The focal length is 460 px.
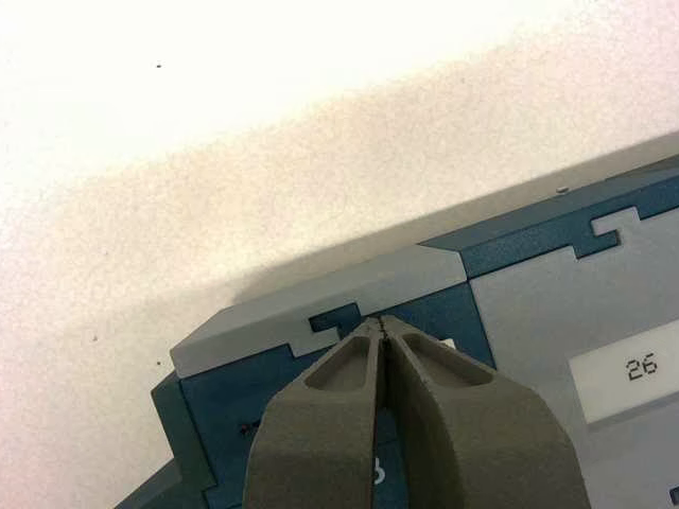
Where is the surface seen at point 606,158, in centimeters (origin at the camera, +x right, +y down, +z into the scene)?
(14.0, -5.1, 23.7)

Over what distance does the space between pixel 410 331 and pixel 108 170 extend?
183 millimetres

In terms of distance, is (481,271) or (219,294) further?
(219,294)

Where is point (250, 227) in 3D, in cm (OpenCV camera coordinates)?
(-4.4, -1.4, 23.3)

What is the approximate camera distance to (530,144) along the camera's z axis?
23.5 centimetres

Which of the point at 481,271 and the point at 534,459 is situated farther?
the point at 481,271

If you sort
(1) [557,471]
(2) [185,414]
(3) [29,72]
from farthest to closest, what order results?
(3) [29,72]
(2) [185,414]
(1) [557,471]

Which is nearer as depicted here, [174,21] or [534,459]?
[534,459]

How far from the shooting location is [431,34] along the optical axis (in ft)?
0.754

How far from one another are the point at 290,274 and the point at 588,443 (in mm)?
148

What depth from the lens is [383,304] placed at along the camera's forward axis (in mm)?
149

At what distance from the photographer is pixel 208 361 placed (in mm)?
148

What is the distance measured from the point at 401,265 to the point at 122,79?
0.560ft

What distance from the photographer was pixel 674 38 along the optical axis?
9.19 inches

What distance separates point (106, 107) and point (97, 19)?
0.042 m

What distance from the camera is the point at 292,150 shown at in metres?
0.231

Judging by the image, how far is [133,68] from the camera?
227 millimetres

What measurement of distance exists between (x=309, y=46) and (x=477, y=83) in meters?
0.087

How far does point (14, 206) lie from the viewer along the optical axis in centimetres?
22.9

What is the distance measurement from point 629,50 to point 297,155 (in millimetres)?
180

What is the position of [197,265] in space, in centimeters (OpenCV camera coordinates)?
(-7.1, 0.6, 23.4)

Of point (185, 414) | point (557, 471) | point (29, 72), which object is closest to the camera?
point (557, 471)

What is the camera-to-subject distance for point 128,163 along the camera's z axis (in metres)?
0.229
